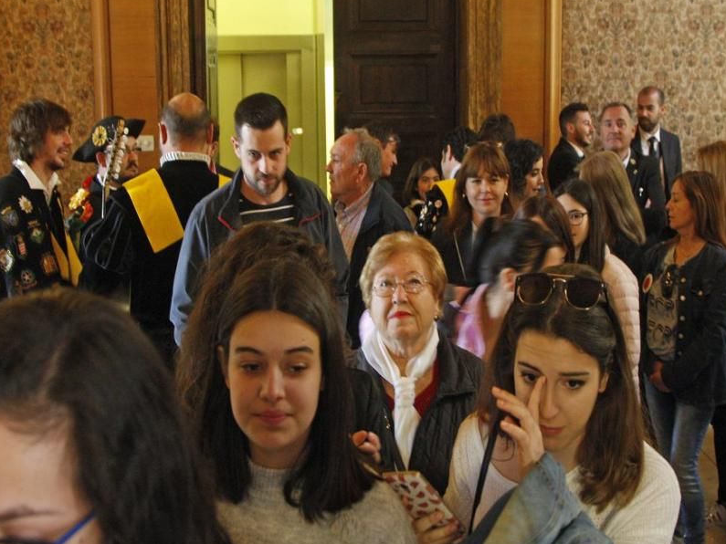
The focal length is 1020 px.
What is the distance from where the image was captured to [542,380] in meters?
2.07

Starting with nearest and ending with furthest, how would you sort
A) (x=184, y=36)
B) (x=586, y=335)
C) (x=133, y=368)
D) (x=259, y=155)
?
(x=133, y=368), (x=586, y=335), (x=259, y=155), (x=184, y=36)

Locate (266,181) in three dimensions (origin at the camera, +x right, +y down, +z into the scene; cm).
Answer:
(-37, -35, 393)

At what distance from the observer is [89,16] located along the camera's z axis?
7.94m

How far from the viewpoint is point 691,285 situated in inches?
163

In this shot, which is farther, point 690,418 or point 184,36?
point 184,36

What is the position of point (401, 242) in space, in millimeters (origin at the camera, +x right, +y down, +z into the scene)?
(113, -88, 3013)

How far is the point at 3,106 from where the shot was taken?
7935 mm

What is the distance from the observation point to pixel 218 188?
13.6 feet

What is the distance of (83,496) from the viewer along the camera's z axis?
3.20 feet

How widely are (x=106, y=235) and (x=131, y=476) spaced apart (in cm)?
324

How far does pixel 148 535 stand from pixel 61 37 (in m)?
7.52

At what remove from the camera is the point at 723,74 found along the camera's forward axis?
8556 millimetres

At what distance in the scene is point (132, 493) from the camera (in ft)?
3.30

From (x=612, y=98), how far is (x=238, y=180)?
5.28m

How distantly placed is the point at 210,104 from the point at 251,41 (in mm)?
4207

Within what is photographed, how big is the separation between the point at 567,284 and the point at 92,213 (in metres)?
3.82

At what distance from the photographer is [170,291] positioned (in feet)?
13.8

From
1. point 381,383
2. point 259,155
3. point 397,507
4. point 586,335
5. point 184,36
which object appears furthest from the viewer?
point 184,36

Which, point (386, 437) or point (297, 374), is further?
point (386, 437)

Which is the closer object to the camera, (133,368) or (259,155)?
(133,368)

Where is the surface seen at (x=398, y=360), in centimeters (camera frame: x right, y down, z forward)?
(10, 24, 275)

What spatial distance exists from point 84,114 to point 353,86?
7.08 ft
